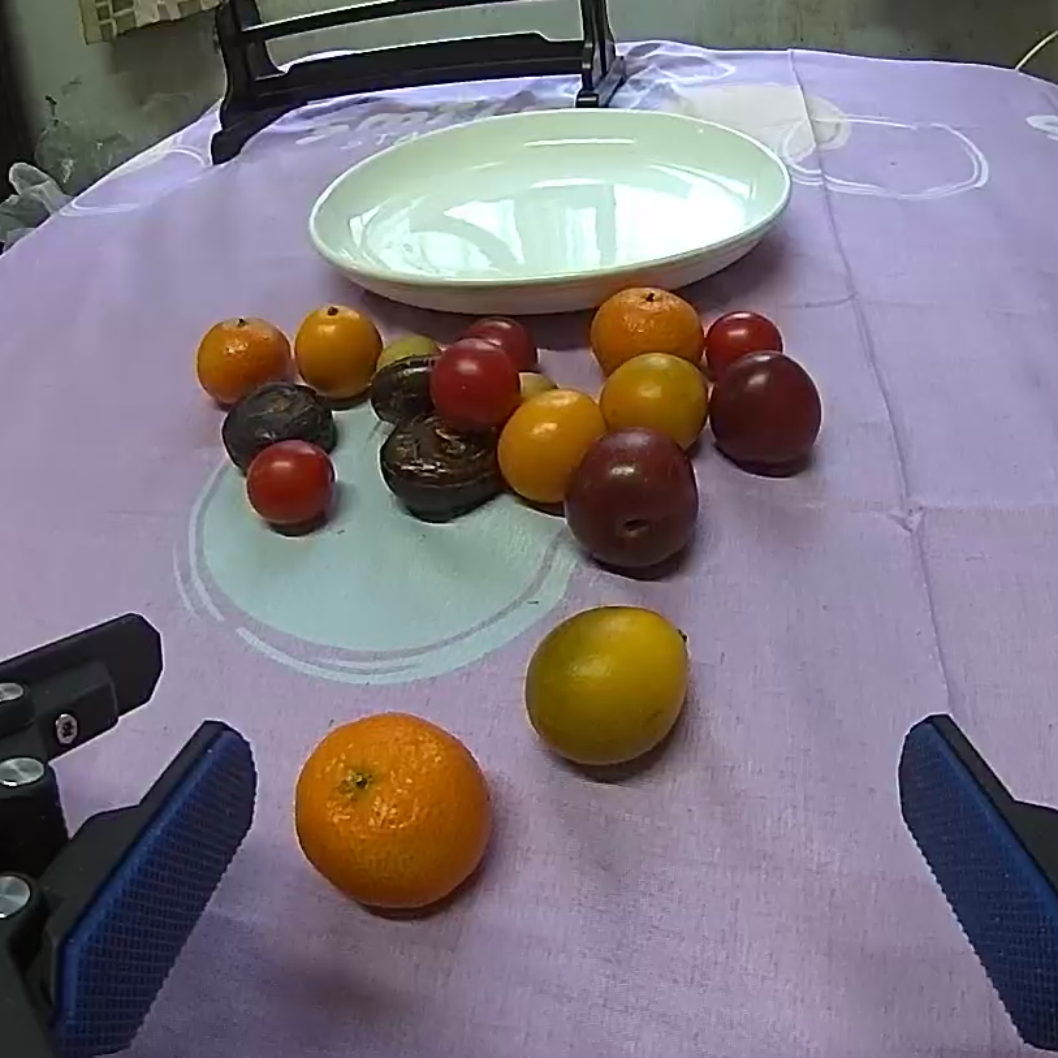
Query: Suppose something hits the orange mandarin located at (392, 812) on the side next to the yellow-green fruit located at (607, 685). Does the orange mandarin located at (392, 812) move right or left in the image?
Result: Left.
Query: A vertical partition drawn in the image halfway between the yellow-green fruit located at (607, 685) and the orange mandarin located at (392, 812) splits the picture in two. Which part holds the orange mandarin located at (392, 812): right or left?
Result: Left.
